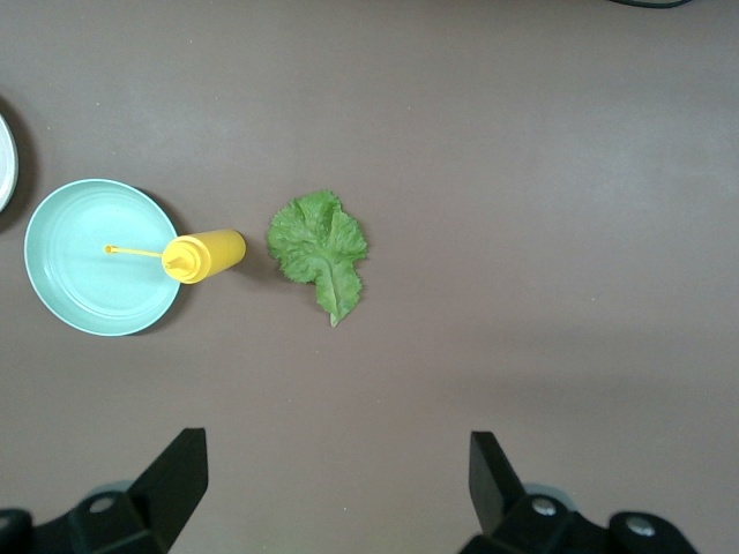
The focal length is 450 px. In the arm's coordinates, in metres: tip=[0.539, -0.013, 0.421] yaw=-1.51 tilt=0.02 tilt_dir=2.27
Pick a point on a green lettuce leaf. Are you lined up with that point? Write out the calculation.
Green lettuce leaf: pixel (319, 245)
Spot straight below the gripper: (365, 284)
Gap right in the image ≈ -0.058 m
Gap up in the image ≈ 0.052 m
Image right, in the arm's axes = (cos(yaw), sin(yaw)) = (cos(-1.51), sin(-1.51)) = (0.061, -0.998)
Image up, in the arm's axes = (-sin(yaw), cos(yaw)) = (0.998, 0.061)
Move = gap right × image right + gap up × image up = -0.058 × (0.061, -0.998) + 0.052 × (0.998, 0.061) = (0.048, 0.061) m
Target = tip + move = (0.539, -0.013) + (0.048, 0.061) = (0.587, 0.048) m
Length of the move = √(0.048² + 0.061²) = 0.078 m
Lined up (within 0.02 m)? 0.078 ≥ 0.02, so no
